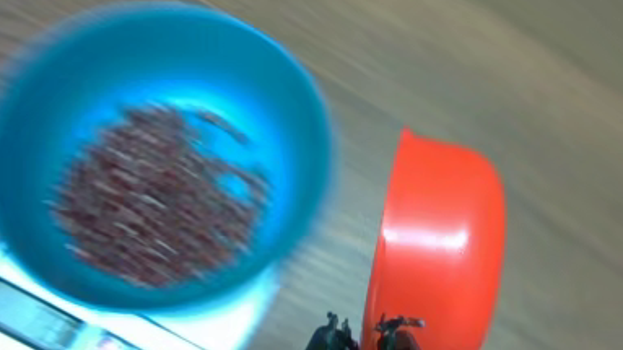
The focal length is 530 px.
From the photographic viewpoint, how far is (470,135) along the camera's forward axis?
420 mm

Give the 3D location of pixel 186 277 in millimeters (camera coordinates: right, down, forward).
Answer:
(-69, 57, 310)

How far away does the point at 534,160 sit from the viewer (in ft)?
1.38

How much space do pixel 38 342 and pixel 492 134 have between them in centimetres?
34.4

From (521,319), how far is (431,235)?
0.986 feet

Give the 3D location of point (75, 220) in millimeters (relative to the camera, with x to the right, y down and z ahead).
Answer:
(-126, 24, 304)

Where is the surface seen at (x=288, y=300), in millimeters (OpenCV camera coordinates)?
(-14, 83, 357)

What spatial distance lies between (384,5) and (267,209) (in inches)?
8.91

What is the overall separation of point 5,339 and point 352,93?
273mm

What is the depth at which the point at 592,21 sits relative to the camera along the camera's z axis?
426mm

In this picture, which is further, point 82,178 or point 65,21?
point 65,21

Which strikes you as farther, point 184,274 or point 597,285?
point 597,285

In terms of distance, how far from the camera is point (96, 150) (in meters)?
0.33

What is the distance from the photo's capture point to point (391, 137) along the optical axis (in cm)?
41.0

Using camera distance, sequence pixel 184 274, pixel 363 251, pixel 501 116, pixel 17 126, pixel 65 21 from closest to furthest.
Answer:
pixel 17 126 → pixel 184 274 → pixel 363 251 → pixel 65 21 → pixel 501 116

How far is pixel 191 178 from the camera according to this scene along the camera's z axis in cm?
33.0

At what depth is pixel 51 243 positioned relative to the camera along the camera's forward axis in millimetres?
289

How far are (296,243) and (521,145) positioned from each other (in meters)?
0.25

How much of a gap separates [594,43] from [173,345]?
41.6cm

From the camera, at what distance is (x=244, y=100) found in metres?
0.35

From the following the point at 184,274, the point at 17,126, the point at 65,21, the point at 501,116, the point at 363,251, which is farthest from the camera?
the point at 501,116

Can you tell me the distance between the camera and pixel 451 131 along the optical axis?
419mm
